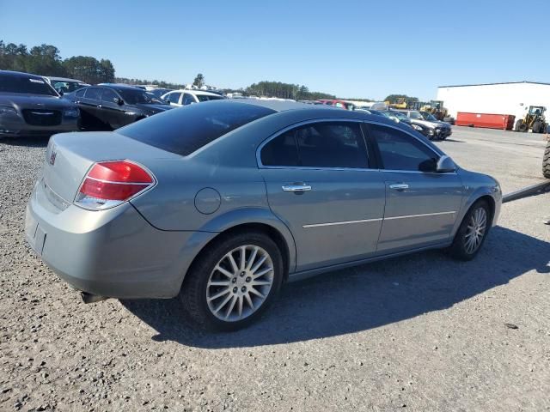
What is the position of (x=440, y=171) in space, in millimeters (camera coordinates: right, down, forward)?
(1651, -347, 4352)

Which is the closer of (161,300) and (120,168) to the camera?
(120,168)

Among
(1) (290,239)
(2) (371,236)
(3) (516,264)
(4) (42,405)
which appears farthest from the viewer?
(3) (516,264)

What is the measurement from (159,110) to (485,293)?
969cm

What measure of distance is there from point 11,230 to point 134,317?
2.09 m

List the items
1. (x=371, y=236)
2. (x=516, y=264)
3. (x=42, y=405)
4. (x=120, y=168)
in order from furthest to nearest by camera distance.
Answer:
(x=516, y=264), (x=371, y=236), (x=120, y=168), (x=42, y=405)

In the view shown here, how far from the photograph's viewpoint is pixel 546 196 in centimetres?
982

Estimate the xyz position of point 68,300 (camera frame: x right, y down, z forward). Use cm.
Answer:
(-153, 70, 323)

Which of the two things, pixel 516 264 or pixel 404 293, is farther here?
pixel 516 264

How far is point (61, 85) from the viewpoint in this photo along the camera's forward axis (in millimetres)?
20984

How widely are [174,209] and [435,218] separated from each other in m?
2.80

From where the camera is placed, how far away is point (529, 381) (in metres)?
2.87

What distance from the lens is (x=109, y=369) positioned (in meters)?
2.53

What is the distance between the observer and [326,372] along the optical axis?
272 cm

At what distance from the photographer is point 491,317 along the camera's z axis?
12.2ft

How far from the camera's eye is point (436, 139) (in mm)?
24844

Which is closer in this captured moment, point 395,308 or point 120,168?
point 120,168

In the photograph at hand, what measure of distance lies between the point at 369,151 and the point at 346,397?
6.98ft

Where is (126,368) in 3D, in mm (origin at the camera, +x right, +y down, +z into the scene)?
(-869, 955, 2557)

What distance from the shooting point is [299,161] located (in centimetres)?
331

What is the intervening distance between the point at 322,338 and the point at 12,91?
31.8 feet

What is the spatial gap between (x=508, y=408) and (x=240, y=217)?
78.3 inches

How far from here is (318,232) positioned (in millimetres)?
3373
